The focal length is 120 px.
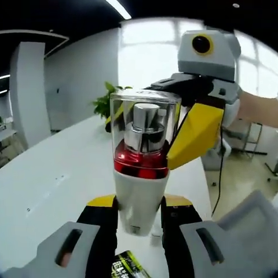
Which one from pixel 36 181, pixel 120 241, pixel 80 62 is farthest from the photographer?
pixel 80 62

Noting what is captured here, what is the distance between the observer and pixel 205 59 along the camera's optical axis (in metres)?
0.10

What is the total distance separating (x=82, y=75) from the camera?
2.15m

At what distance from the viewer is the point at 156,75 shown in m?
1.94

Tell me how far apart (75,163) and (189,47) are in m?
0.63

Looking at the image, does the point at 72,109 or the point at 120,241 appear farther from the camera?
the point at 72,109

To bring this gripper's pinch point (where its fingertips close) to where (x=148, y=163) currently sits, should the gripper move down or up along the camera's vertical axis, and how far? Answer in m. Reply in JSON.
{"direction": "up", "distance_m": 0.040}

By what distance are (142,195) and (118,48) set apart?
2514 millimetres

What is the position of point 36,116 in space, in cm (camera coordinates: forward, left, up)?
(188.7, 214.9, 50.8)

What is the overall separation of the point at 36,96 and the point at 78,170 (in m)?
2.45

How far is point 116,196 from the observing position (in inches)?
3.68

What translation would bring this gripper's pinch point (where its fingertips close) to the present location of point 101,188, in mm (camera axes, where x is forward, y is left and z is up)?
(286, 129, -126)

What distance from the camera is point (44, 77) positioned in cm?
230.7

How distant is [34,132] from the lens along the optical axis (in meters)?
1.88

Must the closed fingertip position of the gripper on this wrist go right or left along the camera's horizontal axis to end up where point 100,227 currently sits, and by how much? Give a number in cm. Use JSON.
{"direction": "left", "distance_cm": 1.7}

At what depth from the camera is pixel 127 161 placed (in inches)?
2.86

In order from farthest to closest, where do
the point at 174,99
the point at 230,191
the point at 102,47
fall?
the point at 102,47 → the point at 230,191 → the point at 174,99

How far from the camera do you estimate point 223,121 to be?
3.22 inches

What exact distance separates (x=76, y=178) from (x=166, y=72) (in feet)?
6.84

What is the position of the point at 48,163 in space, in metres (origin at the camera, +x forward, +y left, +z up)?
(0.535, 0.497, -0.129)

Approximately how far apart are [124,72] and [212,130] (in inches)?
91.54

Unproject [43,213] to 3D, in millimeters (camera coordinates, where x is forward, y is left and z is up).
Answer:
(259, 322, -249)

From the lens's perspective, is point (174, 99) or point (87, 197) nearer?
point (174, 99)

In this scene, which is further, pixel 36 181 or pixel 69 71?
pixel 69 71

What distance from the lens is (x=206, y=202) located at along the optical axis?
0.33 meters

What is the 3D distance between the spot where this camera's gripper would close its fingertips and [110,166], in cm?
43.8

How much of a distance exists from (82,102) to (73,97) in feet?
0.95
